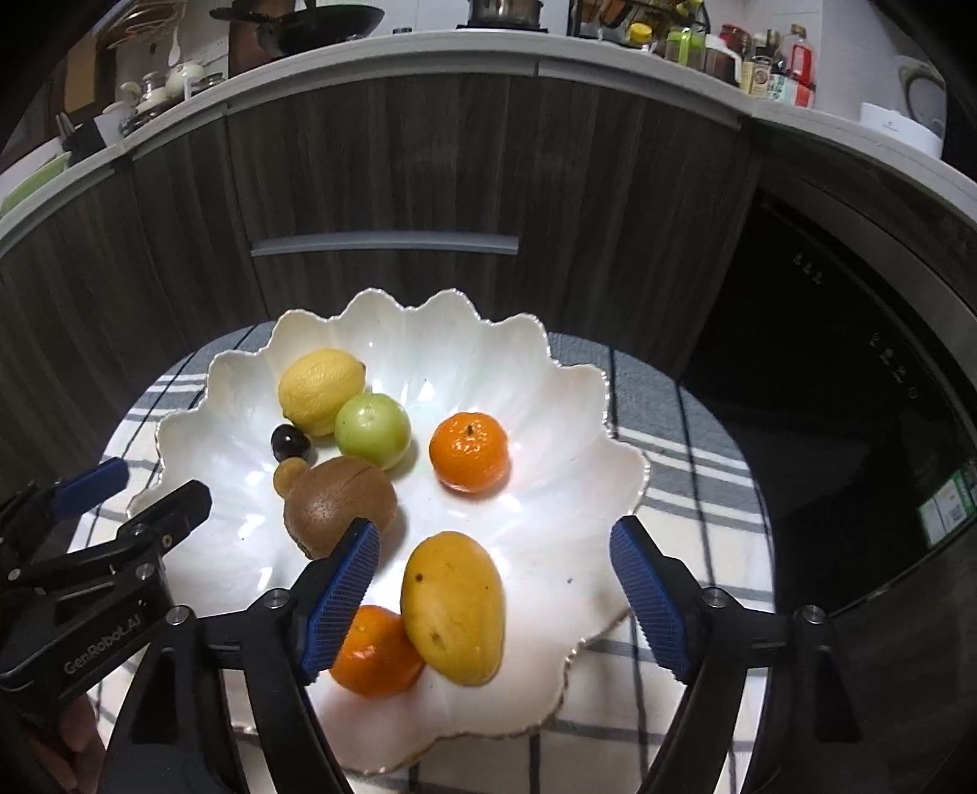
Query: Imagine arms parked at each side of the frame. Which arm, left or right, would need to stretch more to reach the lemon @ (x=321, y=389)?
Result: right
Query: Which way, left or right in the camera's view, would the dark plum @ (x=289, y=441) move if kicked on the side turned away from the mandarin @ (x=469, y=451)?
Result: right
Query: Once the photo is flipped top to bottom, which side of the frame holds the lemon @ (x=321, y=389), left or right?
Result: left
